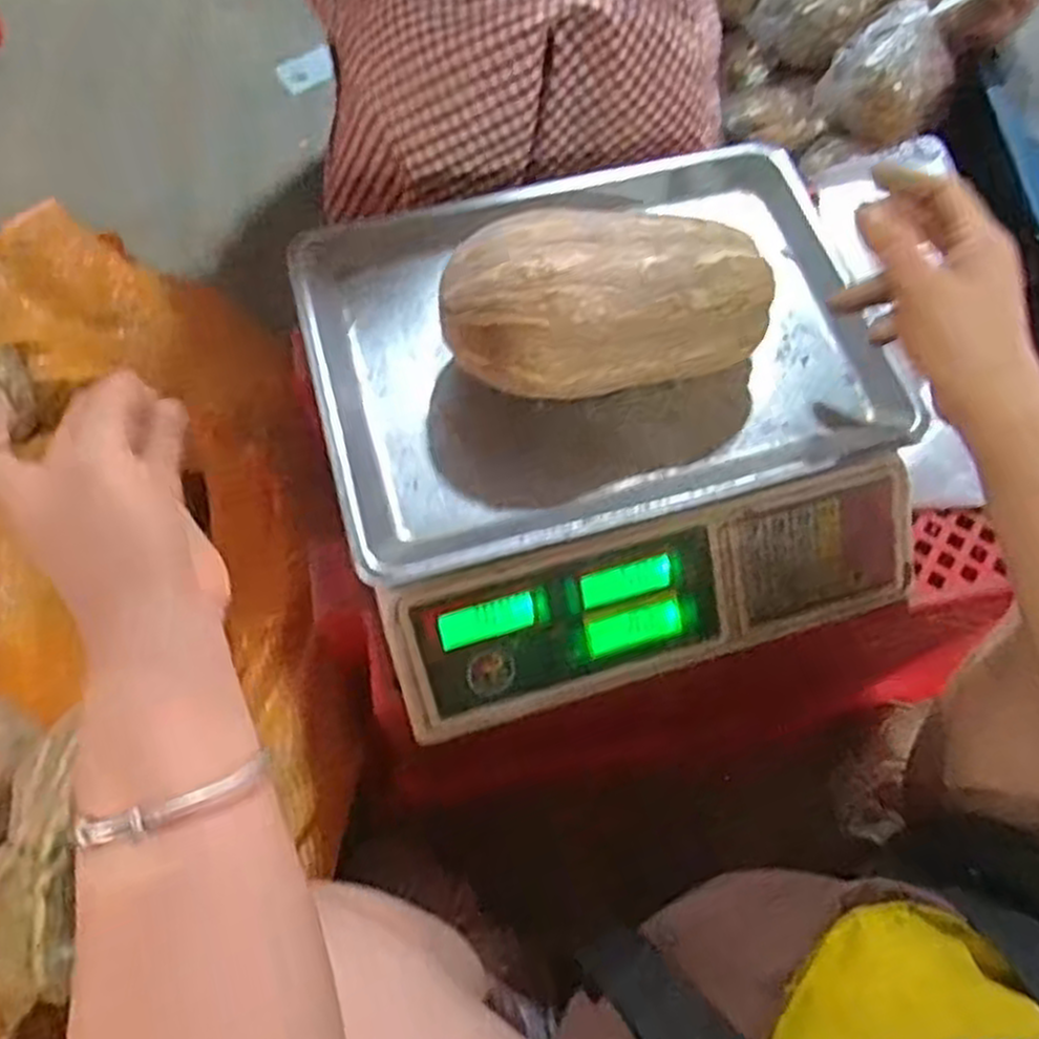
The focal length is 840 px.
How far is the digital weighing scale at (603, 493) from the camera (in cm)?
53.5
